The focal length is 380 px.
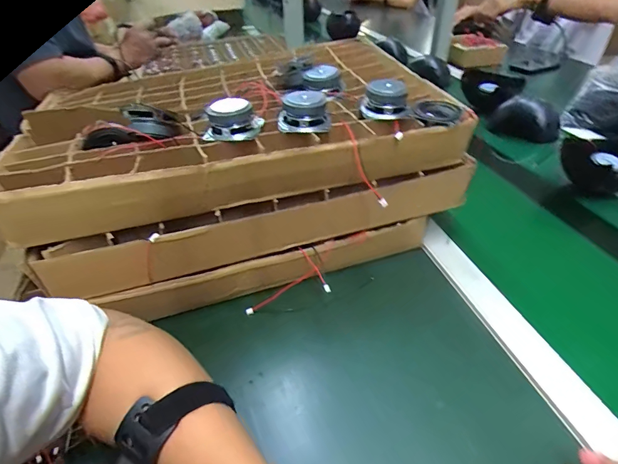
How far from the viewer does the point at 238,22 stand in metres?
1.35

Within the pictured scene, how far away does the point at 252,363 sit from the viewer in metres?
0.44

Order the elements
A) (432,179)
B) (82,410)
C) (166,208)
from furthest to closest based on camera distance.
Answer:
(432,179) > (166,208) > (82,410)

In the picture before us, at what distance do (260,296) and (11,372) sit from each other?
249 millimetres

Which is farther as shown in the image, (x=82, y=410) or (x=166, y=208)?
(x=166, y=208)

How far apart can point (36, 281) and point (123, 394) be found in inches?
5.54

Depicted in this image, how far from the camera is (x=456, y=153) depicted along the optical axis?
16.19 inches

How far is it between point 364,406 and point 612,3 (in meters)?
1.15

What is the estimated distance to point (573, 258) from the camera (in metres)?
0.44

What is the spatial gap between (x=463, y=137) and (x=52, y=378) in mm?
405

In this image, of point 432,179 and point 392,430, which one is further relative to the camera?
point 392,430

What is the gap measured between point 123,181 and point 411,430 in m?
0.43

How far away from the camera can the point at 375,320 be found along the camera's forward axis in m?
0.45

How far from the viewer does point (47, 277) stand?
1.103 feet

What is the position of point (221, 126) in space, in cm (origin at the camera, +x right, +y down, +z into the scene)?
(-8.4, -10.1, 36.7)

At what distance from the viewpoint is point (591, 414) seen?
430 millimetres

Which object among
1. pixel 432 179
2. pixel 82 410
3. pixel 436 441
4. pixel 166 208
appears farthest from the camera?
pixel 436 441

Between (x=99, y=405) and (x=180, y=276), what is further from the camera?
(x=180, y=276)

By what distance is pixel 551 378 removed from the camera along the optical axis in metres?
0.45

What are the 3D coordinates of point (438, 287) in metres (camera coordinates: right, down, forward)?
(0.153, 0.065, 0.448)

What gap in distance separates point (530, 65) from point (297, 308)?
130.4 centimetres

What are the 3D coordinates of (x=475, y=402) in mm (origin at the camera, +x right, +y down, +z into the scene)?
(203, 207, 461)

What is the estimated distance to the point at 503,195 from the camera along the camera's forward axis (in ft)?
1.40
